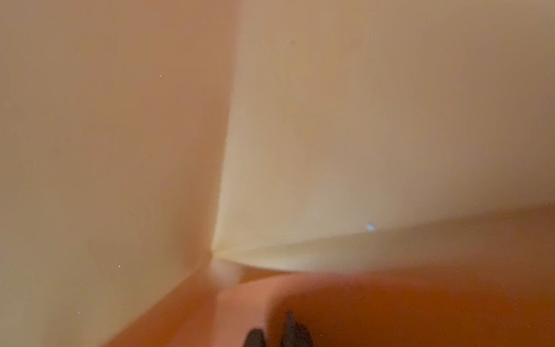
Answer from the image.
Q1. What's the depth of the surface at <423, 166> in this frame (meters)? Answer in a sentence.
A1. The z-distance from the camera to the surface at <423, 166> is 0.079 metres.

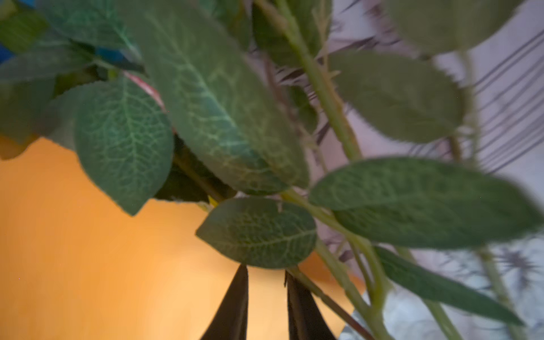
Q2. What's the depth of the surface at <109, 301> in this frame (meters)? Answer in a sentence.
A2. The z-distance from the camera to the surface at <109, 301> is 0.125 metres.

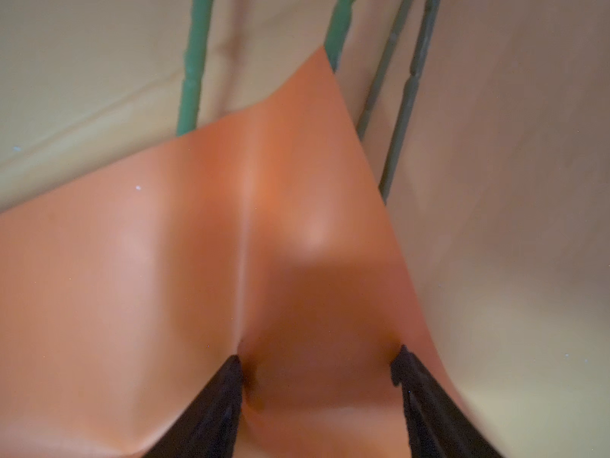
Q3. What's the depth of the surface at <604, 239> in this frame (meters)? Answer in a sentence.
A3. The z-distance from the camera to the surface at <604, 239> is 0.103 metres.

